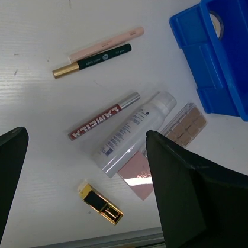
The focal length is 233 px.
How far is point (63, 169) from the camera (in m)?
0.36
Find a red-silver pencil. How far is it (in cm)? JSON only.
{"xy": [100, 119], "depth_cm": 36.4}
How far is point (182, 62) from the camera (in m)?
0.41
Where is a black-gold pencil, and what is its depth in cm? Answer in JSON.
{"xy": [93, 60], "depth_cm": 35.3}
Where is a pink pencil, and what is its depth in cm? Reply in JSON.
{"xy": [106, 44], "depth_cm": 36.0}
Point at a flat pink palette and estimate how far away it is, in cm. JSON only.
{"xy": [138, 172], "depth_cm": 39.1}
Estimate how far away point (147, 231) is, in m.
0.41
